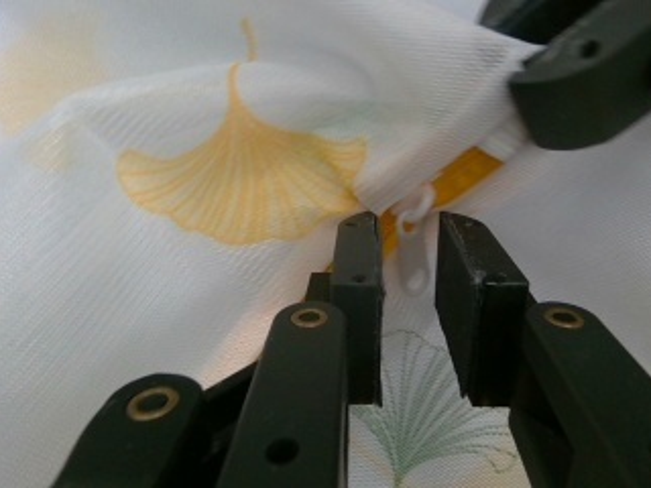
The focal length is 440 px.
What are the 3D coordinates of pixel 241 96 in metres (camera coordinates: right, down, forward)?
(-0.019, -0.034, 0.104)

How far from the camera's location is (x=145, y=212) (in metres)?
0.102

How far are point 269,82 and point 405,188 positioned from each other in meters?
0.040

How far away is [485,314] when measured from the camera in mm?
71

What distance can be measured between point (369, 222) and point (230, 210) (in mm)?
32

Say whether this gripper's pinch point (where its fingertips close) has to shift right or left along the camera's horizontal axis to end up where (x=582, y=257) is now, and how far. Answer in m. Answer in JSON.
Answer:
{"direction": "right", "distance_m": 0.058}

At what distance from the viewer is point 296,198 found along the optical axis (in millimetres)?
105

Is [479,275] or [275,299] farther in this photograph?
[275,299]

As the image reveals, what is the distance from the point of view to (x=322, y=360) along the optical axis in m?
0.063

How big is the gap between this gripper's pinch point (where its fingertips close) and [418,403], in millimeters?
43

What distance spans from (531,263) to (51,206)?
123 mm

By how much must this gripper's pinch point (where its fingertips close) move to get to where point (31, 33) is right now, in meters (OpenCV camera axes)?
(-0.101, -0.061, 0.020)

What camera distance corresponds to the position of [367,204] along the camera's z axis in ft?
0.350

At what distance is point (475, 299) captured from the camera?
0.071 m

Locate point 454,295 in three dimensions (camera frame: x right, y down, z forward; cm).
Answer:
(2.5, 1.0, 8.2)

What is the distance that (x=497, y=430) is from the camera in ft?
0.384

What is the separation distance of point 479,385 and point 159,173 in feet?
0.266

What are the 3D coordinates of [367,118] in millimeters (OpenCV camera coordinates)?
(10, -29, 104)

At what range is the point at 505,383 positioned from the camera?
7.3 cm

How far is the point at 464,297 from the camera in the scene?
7.7 cm

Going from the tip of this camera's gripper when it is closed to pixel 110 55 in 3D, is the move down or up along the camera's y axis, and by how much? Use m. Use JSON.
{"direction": "up", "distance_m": 0.055}

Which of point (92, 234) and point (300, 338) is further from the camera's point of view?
point (92, 234)

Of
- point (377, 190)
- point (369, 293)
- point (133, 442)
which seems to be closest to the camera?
point (133, 442)

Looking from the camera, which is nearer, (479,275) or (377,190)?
(479,275)

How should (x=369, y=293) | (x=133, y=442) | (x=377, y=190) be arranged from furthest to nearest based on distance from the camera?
1. (x=377, y=190)
2. (x=369, y=293)
3. (x=133, y=442)

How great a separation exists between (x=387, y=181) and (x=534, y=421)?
0.194 ft
